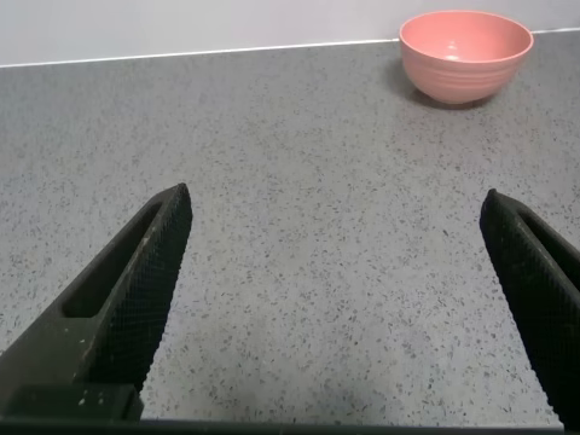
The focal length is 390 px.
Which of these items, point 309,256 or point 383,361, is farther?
point 309,256

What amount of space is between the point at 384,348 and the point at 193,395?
13.2 centimetres

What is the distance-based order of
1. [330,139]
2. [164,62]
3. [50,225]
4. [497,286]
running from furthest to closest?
[164,62] → [330,139] → [50,225] → [497,286]

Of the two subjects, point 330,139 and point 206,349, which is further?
point 330,139

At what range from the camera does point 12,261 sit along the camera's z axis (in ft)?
1.145

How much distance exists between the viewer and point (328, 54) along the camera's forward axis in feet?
1.960

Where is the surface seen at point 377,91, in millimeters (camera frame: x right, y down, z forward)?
(116, -167, 512)

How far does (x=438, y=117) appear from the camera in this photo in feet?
1.505

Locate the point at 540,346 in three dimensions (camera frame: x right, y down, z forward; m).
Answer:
(0.057, 0.029, 0.087)

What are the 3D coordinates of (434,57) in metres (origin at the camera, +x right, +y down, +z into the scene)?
(0.155, -0.172, 0.411)

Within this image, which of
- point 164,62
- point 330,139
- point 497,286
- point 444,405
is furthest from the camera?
point 164,62

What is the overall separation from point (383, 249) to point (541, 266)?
24.3 centimetres

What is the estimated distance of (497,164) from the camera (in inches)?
15.51

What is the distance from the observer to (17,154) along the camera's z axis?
46.8 cm

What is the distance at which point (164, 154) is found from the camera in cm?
44.6

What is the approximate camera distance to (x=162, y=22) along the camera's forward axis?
1.995 ft

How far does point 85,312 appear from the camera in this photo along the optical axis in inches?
3.13

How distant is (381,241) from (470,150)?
166mm

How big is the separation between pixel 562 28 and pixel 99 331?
2.552 feet

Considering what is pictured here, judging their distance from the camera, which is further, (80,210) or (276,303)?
(80,210)

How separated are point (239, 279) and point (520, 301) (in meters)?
0.245

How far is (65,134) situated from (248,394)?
40.7 cm

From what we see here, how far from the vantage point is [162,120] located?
497 millimetres
